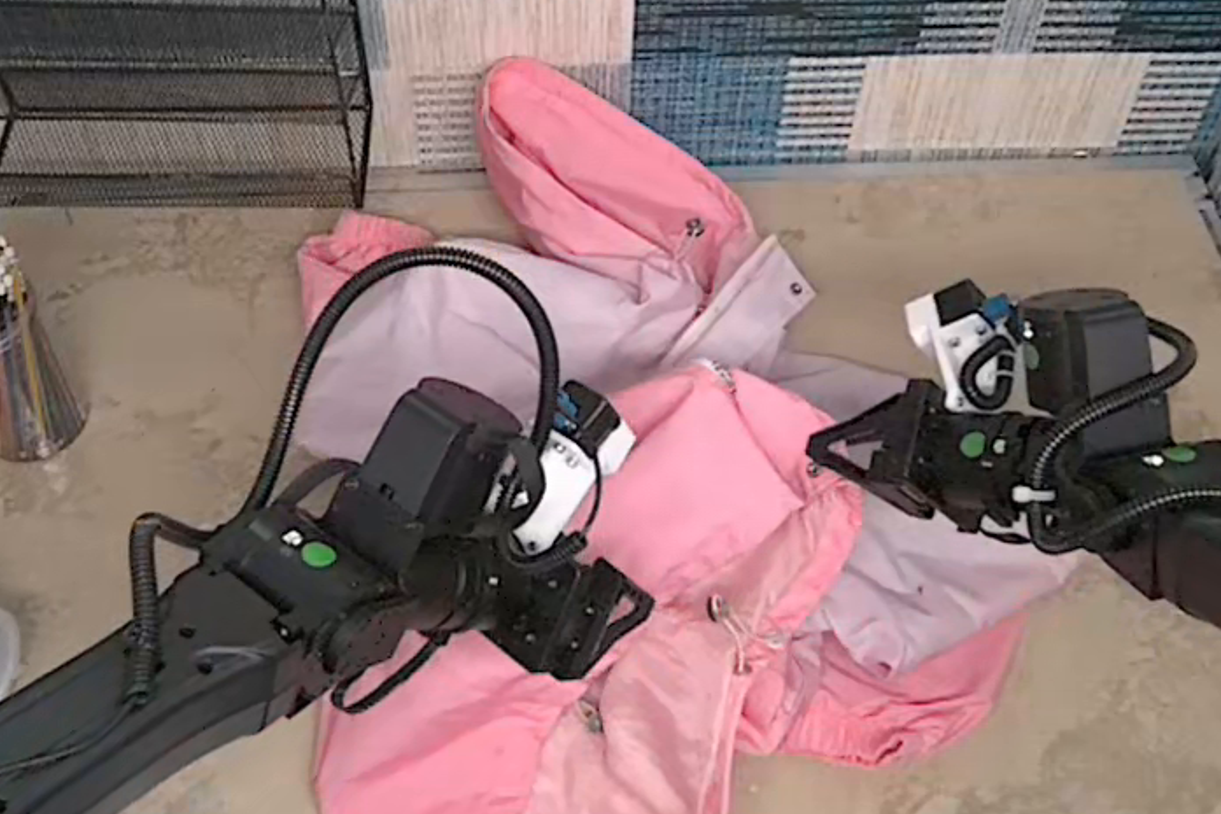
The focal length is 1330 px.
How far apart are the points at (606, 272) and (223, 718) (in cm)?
58.5
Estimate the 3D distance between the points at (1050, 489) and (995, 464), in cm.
6.6
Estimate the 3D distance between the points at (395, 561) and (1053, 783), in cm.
51.7
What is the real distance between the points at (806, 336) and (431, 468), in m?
0.545
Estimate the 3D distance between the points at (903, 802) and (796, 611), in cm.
15.1
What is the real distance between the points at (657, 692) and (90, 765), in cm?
43.0
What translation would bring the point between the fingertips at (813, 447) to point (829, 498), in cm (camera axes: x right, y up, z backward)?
0.9, -3.2, 0.7
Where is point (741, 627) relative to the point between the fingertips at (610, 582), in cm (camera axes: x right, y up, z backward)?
8.1, -2.9, -0.7
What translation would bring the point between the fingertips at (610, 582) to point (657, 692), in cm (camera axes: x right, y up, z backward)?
3.1, -7.6, -3.2
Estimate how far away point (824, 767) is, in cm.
86.7
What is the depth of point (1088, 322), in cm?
69.1
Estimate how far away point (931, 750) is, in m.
0.867
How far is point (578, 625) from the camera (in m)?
0.702
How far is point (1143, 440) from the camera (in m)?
0.701
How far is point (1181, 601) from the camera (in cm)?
62.6
